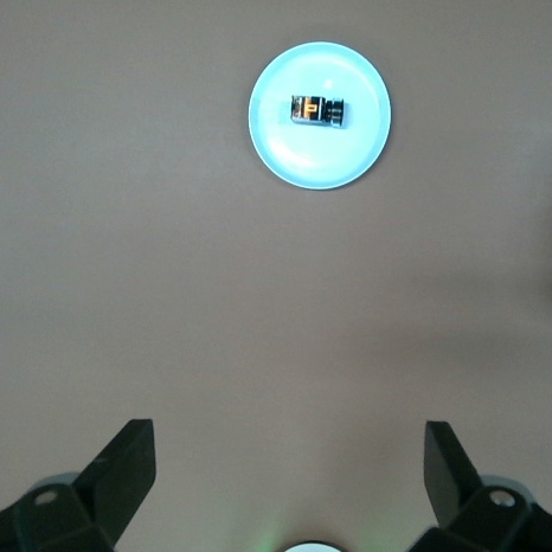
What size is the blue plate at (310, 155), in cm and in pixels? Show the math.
True size ≈ 18.5 cm
Opposite edges: (319, 43), (319, 188)
Apparent size = 188 - 43 = 145 px
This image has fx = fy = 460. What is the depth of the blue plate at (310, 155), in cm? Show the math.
Depth = focal length · true size / apparent size = 460 · 18.5 / 145 = 58.7 cm
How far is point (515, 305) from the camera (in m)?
0.632
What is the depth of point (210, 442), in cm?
69.4
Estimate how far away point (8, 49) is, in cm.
62.7
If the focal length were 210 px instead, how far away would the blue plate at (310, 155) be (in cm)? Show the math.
Depth = focal length · true size / apparent size = 210 · 18.5 / 145 = 26.8 cm
